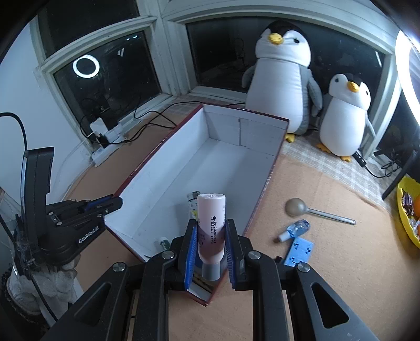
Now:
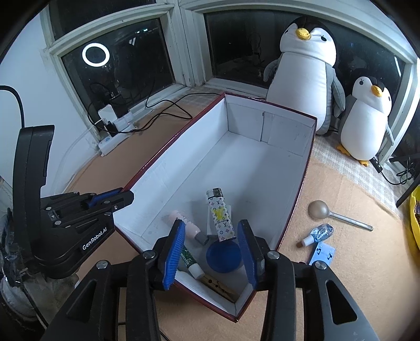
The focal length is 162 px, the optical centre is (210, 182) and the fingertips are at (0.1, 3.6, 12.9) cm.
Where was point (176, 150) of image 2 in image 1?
[159, 159]
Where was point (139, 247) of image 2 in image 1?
[131, 247]
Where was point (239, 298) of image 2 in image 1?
[216, 289]
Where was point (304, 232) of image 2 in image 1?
[281, 228]
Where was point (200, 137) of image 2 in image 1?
[181, 146]
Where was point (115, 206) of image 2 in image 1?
[106, 210]
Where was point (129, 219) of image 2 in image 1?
[120, 222]
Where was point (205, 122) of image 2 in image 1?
[186, 131]
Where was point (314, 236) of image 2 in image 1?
[291, 231]
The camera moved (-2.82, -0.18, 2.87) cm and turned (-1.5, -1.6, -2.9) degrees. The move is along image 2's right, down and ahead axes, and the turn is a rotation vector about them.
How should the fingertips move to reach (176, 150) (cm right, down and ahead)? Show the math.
In image 1: (159, 159)
Lens distortion: too large to triangulate
Estimated depth ≈ 24.9 cm
Right of the camera ≈ -5.5 cm
Down from the camera ≈ -5.0 cm
From the fingertips = (right, down, depth) − fingertips = (-5.5, -5.0, 24.9) − (0.1, 3.6, 12.9) = (-5.6, -8.6, 12.0) cm
Would the fingertips close on that exact spot? no
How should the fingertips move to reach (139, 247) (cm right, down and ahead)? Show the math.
In image 1: (131, 247)
Lens distortion: too large to triangulate
Estimated depth ≈ 14.7 cm
Right of the camera ≈ -7.4 cm
Down from the camera ≈ 6.8 cm
From the fingertips = (right, down, depth) − fingertips = (-7.4, 6.8, 14.7) − (0.1, 3.6, 12.9) = (-7.5, 3.2, 1.8) cm
Would the fingertips close on that exact spot? no
